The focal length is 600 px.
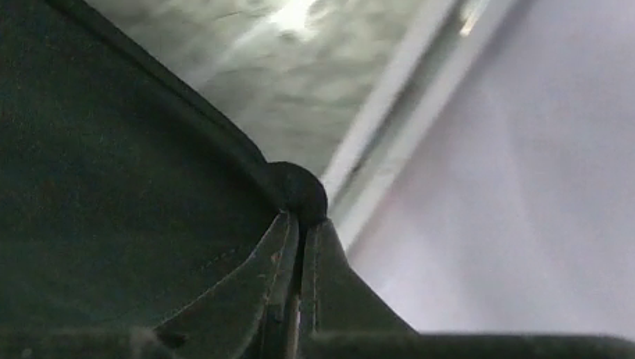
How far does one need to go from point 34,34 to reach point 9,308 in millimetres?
99

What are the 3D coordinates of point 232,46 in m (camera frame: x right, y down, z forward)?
(-0.022, -0.034, 0.155)

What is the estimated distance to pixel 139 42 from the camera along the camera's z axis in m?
0.149

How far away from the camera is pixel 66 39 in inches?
5.63

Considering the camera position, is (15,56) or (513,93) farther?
(513,93)

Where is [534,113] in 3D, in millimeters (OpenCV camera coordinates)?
(70, -21, 193)

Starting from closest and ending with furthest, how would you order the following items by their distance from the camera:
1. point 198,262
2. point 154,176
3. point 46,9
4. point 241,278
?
point 241,278 → point 46,9 → point 154,176 → point 198,262

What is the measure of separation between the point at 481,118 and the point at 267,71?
0.238ft

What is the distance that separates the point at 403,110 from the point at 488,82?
0.027m

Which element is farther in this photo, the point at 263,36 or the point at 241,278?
the point at 263,36

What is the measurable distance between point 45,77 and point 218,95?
4.4 centimetres

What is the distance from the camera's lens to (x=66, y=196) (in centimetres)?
16.9

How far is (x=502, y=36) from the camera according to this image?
0.170 metres

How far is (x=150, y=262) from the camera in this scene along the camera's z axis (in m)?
0.188

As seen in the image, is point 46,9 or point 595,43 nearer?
point 46,9

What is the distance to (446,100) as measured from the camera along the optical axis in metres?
0.184

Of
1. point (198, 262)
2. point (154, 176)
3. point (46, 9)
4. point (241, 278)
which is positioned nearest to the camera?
point (241, 278)

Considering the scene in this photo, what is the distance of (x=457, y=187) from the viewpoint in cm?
21.3

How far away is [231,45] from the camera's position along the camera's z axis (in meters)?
0.155

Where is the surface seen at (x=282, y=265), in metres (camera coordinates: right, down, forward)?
(-0.006, 0.015, 0.106)

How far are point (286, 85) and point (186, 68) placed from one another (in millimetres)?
28

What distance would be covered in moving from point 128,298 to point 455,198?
4.59 inches

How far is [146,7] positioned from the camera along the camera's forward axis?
0.469 ft
